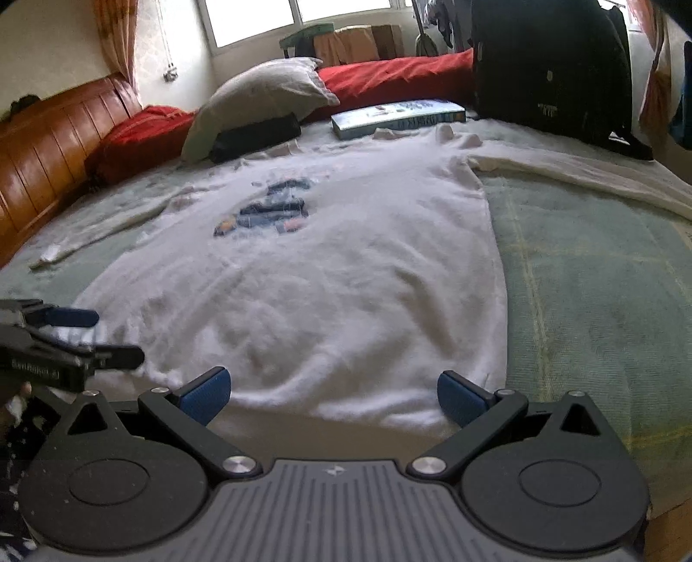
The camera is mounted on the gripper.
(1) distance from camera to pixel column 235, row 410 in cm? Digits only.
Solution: 15.8
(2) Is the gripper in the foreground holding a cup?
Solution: No, it isn't
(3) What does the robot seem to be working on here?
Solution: It seems to be handling or folding a white long-sleeved shirt laid out on a bed.
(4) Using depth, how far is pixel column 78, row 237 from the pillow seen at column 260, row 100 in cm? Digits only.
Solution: 53.4
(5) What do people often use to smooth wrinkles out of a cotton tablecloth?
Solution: An iron
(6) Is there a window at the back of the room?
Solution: Yes, there is a bright window at the back.
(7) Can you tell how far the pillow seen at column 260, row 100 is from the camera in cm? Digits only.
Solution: 68.1
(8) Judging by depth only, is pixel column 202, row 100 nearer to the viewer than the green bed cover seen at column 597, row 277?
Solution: No
